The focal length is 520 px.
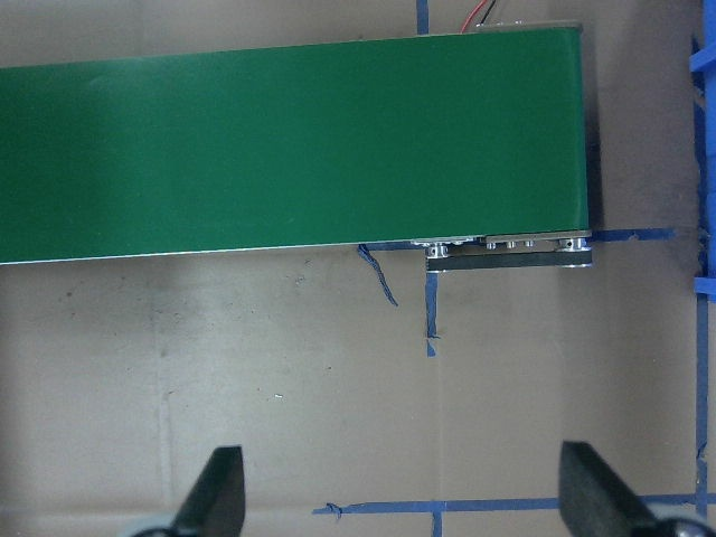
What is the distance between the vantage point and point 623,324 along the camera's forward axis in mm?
463

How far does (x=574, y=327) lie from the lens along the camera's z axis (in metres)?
0.47

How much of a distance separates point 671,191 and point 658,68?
0.354ft

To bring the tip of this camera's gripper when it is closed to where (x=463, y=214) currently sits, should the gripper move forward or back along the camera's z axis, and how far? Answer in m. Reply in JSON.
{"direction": "forward", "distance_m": 0.232}

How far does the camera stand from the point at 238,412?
1.565 feet

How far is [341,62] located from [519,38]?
133 mm

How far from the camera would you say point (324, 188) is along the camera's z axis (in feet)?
1.30

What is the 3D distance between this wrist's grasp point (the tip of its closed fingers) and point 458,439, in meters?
0.34

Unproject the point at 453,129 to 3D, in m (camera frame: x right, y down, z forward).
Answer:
(0.070, -0.105, 0.391)

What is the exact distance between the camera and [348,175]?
1.294 feet

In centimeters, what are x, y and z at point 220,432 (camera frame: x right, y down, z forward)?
(-12.8, 15.1, 47.8)

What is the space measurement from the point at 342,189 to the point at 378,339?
0.15 m

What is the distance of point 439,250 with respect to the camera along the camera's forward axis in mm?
416

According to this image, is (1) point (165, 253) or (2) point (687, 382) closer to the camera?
(1) point (165, 253)

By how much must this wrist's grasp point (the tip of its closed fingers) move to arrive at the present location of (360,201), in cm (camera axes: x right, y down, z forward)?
(-1.1, -10.8, 23.5)

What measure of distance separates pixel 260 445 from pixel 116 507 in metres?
0.15

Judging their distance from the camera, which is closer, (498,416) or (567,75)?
(567,75)

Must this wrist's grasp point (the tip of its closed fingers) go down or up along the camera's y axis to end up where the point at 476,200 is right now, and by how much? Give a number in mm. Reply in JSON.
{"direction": "up", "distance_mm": 109}

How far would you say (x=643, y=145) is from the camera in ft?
1.49

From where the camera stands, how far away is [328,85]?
1.287 feet

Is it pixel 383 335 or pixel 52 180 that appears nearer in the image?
pixel 52 180

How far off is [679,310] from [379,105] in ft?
1.05

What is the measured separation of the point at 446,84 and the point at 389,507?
36.9 cm

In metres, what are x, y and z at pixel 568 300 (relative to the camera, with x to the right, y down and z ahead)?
(0.186, 0.028, 0.464)

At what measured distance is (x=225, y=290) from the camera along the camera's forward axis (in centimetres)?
47.2
